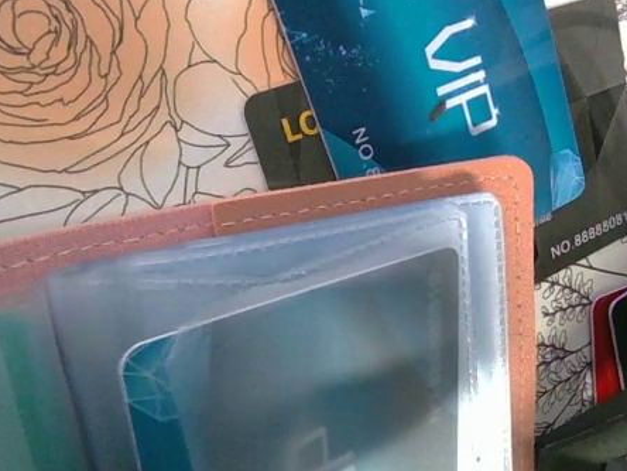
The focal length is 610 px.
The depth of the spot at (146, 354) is 7.8 centimeters.
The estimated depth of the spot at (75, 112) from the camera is 9.1 centimeters.
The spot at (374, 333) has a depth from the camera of 9.3 centimeters.
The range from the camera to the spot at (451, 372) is 10.3 centimeters.
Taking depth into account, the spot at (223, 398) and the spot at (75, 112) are 4.5 centimeters apart.
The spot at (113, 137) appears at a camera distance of 9.3 centimeters.
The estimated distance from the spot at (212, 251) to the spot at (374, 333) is 2.7 centimeters.
